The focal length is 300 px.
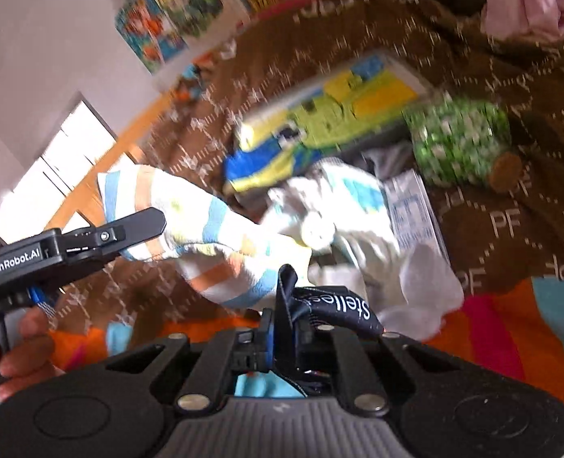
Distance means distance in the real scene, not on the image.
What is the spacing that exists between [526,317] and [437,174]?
7.23 inches

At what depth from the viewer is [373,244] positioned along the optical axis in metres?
0.244

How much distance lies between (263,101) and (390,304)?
21.40 inches

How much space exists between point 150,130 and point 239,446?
3.398 feet

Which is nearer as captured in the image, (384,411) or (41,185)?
(384,411)

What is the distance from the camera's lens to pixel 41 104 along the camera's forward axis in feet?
4.471

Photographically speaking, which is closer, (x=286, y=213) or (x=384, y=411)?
(x=384, y=411)

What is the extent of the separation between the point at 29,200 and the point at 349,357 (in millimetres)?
2570

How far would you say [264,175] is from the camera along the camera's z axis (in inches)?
19.61

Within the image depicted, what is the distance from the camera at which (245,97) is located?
63.7 centimetres

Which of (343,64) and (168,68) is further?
(168,68)

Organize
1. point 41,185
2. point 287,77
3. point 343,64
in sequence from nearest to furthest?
point 343,64 < point 287,77 < point 41,185

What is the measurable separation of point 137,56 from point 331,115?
115.2 cm

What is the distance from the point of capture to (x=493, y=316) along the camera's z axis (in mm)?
193

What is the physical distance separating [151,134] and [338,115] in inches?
24.37

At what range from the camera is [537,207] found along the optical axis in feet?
0.668

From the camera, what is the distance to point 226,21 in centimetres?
97.5

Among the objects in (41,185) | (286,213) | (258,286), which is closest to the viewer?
(258,286)

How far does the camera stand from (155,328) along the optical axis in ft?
1.204

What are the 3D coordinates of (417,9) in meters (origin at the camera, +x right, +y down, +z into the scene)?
(0.294, -0.486, 0.480)

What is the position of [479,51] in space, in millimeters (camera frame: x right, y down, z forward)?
(304, -281, 329)

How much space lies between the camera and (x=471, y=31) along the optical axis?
0.331 m

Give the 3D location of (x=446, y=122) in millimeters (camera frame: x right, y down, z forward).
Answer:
(186, -123, 290)
